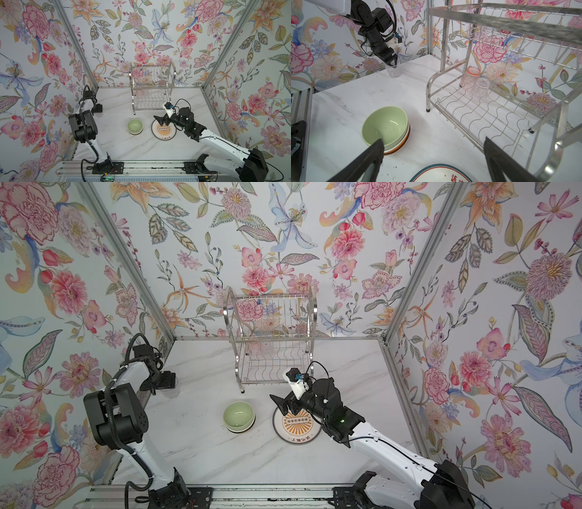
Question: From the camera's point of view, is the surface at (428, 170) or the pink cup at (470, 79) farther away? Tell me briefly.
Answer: It's the pink cup at (470, 79).

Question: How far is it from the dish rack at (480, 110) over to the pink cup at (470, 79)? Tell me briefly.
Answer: It comes to 13.4cm.

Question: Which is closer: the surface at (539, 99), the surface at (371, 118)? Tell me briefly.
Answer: The surface at (371, 118) is closer to the camera.

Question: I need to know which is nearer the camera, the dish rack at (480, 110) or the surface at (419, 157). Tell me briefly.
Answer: The surface at (419, 157) is nearer.

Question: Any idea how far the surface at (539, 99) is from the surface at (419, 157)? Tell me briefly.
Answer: Straight line: 53.3cm.

